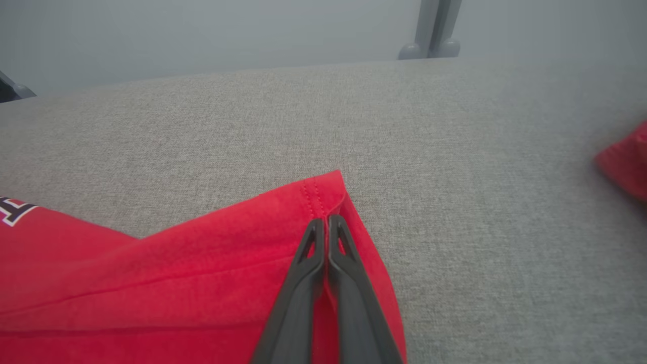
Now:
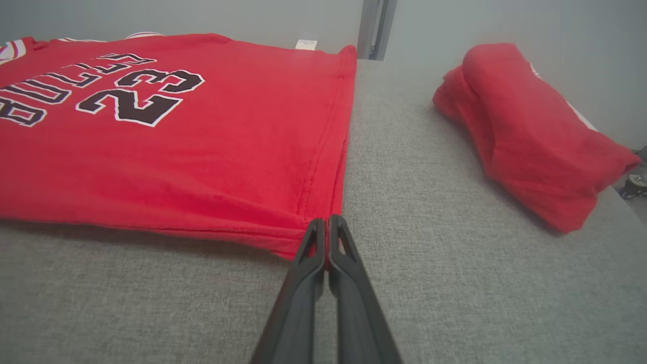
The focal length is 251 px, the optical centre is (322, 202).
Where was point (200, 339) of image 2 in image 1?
out of view
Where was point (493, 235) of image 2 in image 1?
out of view
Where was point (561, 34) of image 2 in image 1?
out of view
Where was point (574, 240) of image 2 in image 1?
out of view
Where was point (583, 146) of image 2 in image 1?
out of view
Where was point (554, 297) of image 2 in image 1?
out of view
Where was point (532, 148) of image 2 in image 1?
out of view
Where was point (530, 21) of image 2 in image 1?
out of view
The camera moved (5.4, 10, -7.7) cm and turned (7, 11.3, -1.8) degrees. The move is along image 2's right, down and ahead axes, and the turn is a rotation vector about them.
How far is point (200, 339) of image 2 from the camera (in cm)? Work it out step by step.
In image 1: out of view, so can't triangulate
Estimated depth ≈ 10.9 cm
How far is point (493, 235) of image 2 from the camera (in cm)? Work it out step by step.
In image 1: out of view, so can't triangulate
Estimated depth ≈ 15.3 cm
